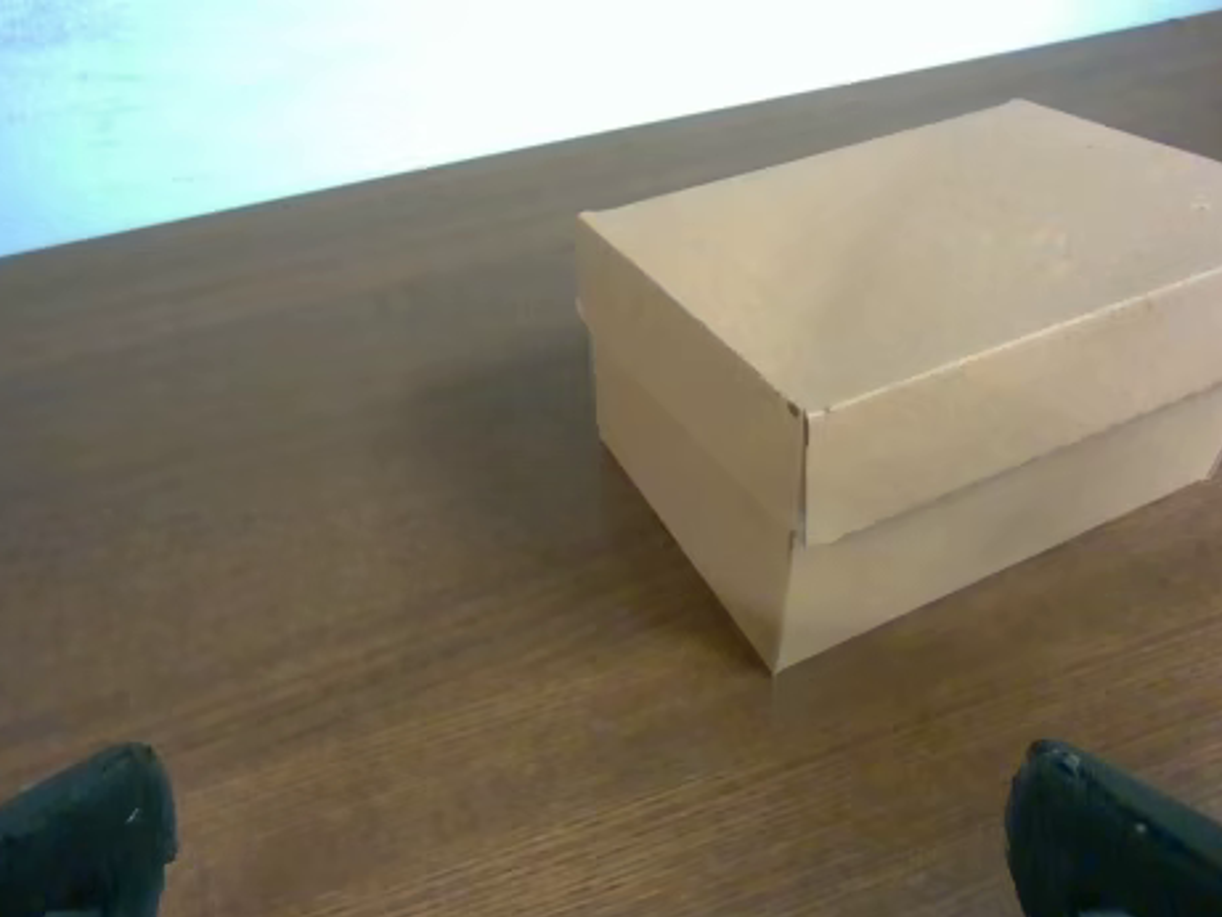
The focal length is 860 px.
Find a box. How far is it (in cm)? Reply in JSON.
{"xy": [942, 327], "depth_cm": 22.2}
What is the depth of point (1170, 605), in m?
0.282
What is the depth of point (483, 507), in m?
0.339
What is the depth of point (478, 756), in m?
0.260
